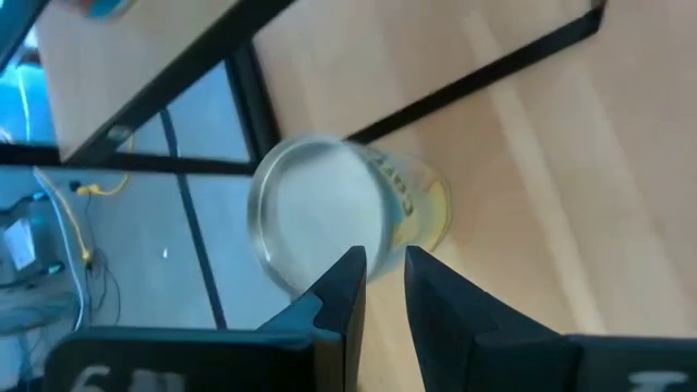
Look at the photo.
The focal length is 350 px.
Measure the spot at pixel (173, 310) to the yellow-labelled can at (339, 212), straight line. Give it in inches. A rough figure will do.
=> 74 inches
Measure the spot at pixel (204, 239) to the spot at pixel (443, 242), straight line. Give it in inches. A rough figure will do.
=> 61 inches
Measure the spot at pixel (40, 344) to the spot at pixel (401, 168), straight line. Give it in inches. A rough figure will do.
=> 118 inches
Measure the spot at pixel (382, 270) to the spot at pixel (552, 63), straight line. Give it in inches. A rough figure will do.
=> 6 inches
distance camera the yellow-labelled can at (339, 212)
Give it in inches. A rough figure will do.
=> 5 inches
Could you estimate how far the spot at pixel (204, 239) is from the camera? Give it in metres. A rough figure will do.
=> 1.59 metres
